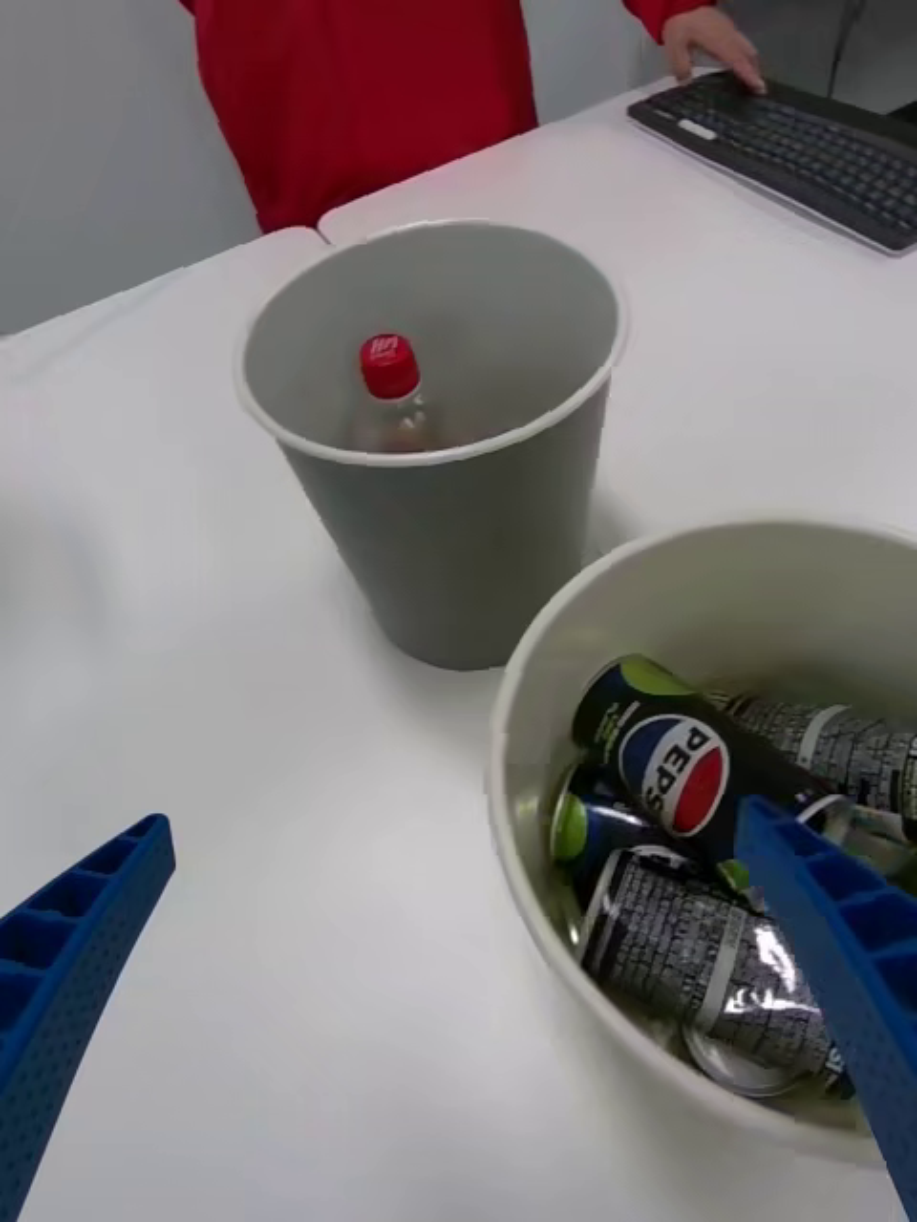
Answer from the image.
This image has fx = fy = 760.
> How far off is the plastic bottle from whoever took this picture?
around 17.2 inches
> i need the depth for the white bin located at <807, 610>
around 12.8 inches
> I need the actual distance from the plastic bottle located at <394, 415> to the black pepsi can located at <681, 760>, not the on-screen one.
around 10.0 inches
